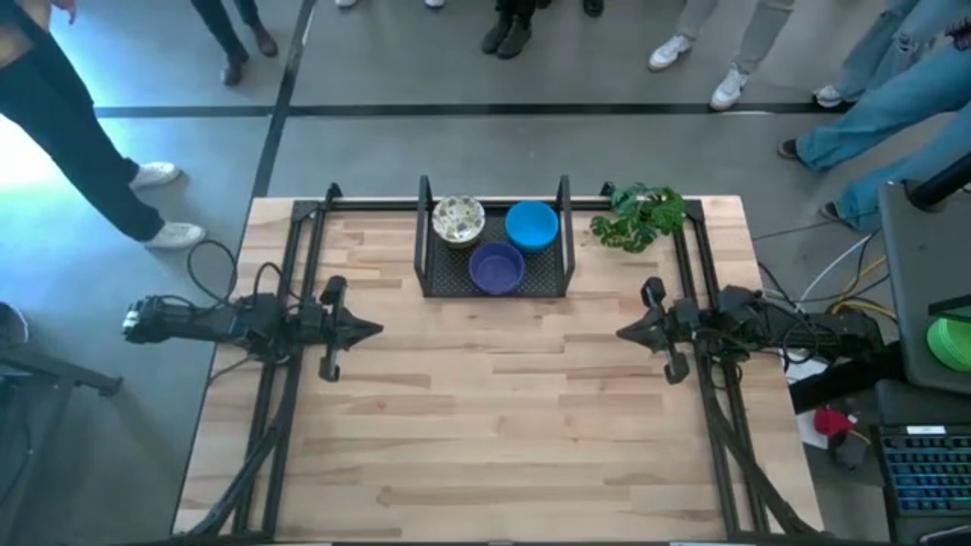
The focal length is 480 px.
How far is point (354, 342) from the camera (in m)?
0.88
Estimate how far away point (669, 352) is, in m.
0.84
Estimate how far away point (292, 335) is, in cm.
84.5
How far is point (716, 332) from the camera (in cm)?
85.0
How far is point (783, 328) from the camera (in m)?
0.84
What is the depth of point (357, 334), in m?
0.86
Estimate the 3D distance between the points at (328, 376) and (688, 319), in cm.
60.5
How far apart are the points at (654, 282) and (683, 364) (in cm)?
15.7
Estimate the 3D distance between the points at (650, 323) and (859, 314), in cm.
37.2
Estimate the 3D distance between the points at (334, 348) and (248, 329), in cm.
14.6
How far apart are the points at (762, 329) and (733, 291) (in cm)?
11.2
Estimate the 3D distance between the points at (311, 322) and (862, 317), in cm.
95.6
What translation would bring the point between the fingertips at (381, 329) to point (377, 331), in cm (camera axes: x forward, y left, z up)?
-0.7, 0.7, -0.2
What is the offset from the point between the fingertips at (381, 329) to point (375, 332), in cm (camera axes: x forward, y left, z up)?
-0.7, 0.9, -0.5
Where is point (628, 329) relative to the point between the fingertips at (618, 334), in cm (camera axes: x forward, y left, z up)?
-0.5, -1.8, 0.9
